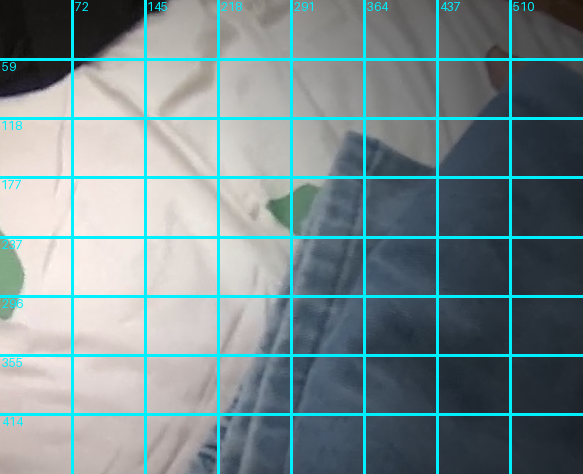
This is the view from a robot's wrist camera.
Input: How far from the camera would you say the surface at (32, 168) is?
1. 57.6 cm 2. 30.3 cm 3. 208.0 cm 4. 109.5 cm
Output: 2.
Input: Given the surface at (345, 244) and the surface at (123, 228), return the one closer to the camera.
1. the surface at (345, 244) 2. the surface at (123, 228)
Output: 1.
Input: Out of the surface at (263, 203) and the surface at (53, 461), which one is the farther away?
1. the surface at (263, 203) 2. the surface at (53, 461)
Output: 1.
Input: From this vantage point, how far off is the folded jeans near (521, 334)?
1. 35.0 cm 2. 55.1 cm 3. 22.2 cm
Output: 3.
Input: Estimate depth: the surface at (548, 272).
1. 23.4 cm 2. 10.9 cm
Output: 1.
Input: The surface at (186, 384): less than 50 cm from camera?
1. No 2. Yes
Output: 2.
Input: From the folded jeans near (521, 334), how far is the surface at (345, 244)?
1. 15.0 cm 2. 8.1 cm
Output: 2.
